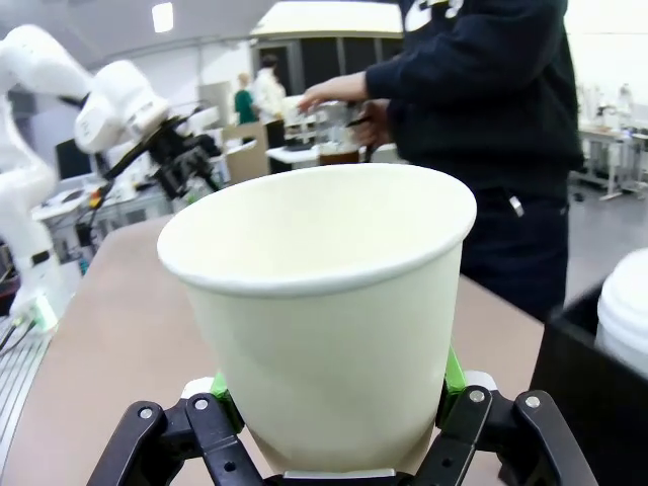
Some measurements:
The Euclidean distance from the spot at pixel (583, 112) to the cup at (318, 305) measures 19 ft.
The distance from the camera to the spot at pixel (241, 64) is 20 ft.
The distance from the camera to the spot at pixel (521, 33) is 1 ft.
